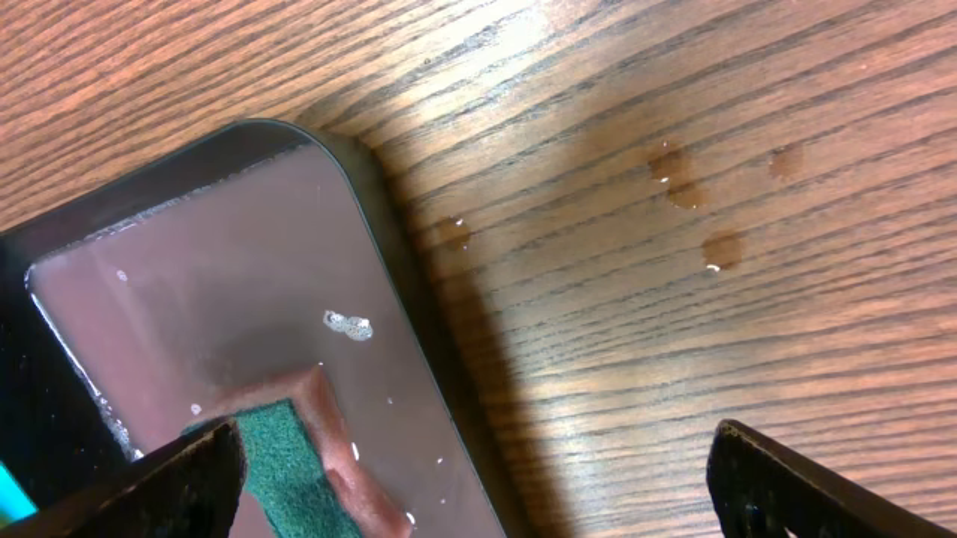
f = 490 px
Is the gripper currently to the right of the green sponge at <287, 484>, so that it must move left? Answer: Yes.
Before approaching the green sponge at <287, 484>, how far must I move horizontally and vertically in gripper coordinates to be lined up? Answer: Left by 3.1 inches, down by 3.9 inches.
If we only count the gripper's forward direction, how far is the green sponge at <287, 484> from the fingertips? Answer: Around 3.0 inches.
